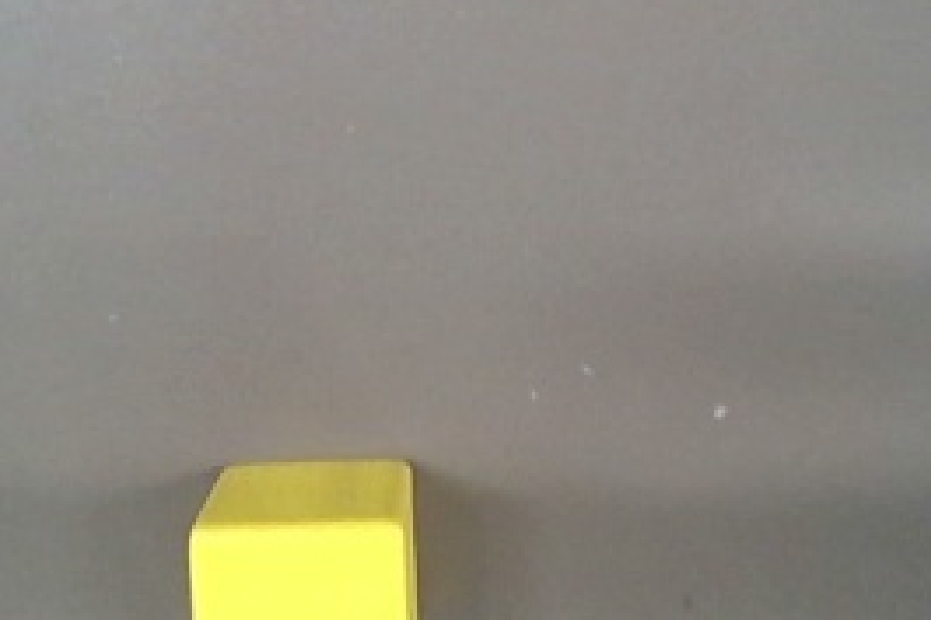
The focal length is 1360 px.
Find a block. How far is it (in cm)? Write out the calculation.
Location: (309, 593)
Opposite edges: (191, 599), (419, 592)
Size in pixels = √((419 - 191)² + (599 - 592)²) = 228 px
Physical size ≈ 5.2 cm
Distance = focal length · physical size / size in pixels = 1360 · 5.2 / 228 = 31.0 cm
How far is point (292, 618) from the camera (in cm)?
31.1
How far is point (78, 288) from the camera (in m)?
0.353
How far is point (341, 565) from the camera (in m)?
0.311
